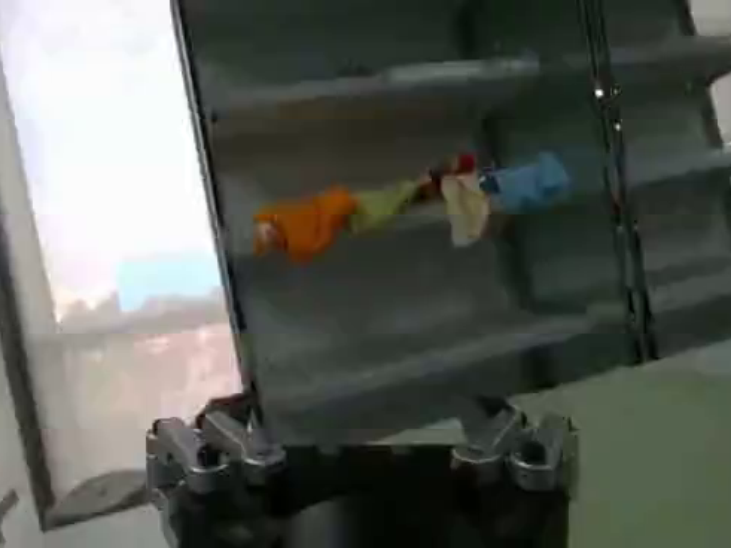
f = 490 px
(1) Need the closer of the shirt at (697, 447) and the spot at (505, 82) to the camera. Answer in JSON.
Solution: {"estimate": "shirt at (697, 447)"}
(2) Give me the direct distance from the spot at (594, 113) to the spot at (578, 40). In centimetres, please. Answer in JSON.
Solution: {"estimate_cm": 19.3}
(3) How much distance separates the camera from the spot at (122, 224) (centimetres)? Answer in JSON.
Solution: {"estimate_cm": 150.8}
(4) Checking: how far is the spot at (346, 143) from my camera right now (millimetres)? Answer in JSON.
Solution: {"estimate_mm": 1523}
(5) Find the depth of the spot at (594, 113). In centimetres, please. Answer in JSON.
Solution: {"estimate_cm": 125.5}
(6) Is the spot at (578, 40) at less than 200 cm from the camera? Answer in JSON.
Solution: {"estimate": true}
